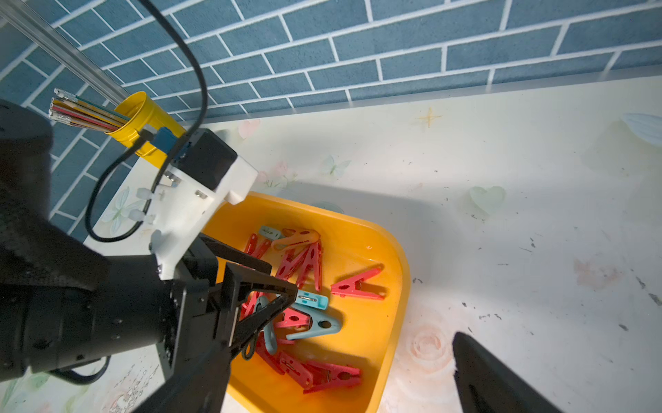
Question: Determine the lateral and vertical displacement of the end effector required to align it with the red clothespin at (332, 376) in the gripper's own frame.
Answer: left 0.3 cm and down 13.7 cm

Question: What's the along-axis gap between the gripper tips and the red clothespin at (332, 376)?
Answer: 7.0 cm

